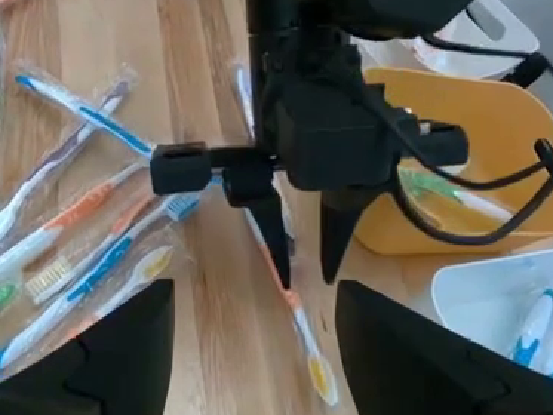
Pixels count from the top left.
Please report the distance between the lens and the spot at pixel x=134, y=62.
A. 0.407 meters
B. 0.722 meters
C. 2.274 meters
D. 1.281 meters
A
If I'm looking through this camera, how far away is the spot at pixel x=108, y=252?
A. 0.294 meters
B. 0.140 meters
A
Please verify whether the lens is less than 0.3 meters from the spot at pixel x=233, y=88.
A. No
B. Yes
A
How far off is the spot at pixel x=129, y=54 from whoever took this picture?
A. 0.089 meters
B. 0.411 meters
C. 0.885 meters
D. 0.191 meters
B
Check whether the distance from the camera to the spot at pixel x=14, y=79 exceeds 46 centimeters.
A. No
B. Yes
A
